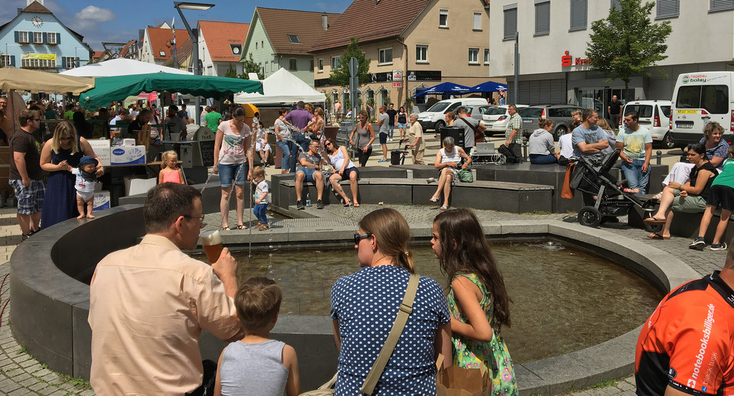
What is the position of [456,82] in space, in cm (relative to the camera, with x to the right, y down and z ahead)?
(728, -935, 5488)

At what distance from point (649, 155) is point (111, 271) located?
10407 millimetres

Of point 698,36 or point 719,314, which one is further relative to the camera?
point 698,36

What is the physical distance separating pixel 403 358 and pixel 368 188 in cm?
1038

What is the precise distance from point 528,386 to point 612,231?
6430 millimetres

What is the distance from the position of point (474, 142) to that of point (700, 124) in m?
9.60

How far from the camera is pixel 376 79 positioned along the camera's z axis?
54.5 meters

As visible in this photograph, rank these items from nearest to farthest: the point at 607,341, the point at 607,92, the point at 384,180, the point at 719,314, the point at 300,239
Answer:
the point at 719,314 → the point at 607,341 → the point at 300,239 → the point at 384,180 → the point at 607,92

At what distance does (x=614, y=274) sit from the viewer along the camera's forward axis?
822cm

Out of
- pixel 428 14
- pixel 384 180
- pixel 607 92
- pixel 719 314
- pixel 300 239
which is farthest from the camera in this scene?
pixel 428 14

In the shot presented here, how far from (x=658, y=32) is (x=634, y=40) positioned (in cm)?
121

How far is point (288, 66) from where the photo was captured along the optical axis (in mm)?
73062

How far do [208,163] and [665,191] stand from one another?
10574 millimetres

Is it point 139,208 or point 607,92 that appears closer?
point 139,208

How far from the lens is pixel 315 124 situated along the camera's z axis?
18.0 metres

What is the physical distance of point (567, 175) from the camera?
36.4ft

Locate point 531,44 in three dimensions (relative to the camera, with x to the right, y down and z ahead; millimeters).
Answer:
(9882, -9184, 40594)

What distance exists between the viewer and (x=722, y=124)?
832 inches

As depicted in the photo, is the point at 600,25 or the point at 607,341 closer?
the point at 607,341

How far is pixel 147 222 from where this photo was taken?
300 centimetres

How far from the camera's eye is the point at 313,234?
9578 millimetres

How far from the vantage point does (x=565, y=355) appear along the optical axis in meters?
4.91

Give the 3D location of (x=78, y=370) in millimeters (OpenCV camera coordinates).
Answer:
(-2064, 1231, 4844)
